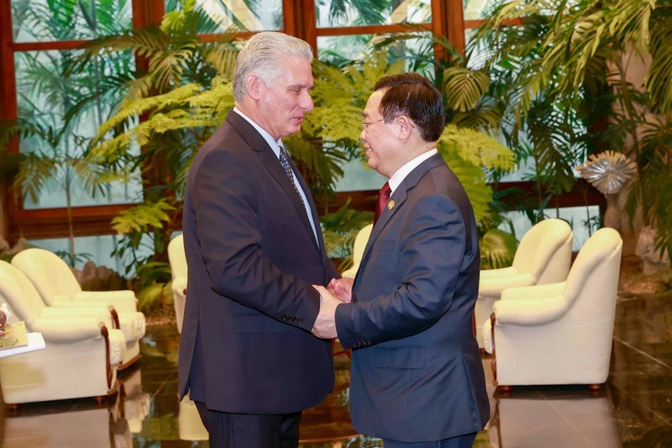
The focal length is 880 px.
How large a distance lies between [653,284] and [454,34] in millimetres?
3874

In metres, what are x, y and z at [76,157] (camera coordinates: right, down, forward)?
(-2.86, -0.73, 9.70)

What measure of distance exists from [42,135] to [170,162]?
1.52 metres

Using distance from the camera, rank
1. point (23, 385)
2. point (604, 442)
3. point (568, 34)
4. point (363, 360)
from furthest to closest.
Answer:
point (568, 34) → point (23, 385) → point (604, 442) → point (363, 360)

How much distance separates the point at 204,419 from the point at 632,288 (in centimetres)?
725

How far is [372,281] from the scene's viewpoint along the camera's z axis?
252 cm

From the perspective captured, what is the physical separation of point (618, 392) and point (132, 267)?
6.93 meters

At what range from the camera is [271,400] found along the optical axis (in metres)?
2.68

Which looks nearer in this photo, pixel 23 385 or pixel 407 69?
pixel 23 385

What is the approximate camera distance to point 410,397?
96.9 inches

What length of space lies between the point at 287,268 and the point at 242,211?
10.0 inches

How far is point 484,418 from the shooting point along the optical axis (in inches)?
100.0

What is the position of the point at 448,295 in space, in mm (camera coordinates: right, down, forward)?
(303, 193, 2375)

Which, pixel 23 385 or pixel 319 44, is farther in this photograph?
pixel 319 44

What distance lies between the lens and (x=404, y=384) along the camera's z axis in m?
2.47

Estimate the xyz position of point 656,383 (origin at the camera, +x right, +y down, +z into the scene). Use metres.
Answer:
(2.05, 1.02, 5.63)

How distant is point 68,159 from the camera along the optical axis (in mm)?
9352

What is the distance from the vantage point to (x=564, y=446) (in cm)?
454

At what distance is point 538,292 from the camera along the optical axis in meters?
6.09

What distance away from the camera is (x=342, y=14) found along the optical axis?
10.8 metres

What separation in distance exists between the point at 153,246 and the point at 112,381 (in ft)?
16.0

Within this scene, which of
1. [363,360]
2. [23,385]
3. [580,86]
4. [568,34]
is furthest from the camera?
[580,86]

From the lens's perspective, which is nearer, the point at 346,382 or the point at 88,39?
the point at 346,382
